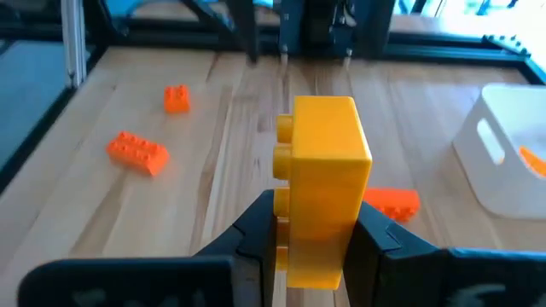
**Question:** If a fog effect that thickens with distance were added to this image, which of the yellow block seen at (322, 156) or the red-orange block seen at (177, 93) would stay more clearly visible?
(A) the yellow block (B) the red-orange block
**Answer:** (A) the yellow block

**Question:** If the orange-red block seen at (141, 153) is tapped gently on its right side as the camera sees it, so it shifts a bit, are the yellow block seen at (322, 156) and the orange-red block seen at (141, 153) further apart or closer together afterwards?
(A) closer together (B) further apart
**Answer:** (B) further apart

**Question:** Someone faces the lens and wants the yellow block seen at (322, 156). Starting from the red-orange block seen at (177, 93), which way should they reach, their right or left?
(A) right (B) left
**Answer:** (B) left

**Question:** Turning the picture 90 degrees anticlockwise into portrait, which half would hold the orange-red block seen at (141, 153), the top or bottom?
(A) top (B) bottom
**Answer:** (B) bottom

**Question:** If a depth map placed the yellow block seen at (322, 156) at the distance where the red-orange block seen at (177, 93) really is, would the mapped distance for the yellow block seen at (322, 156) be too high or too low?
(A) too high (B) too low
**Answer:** (A) too high

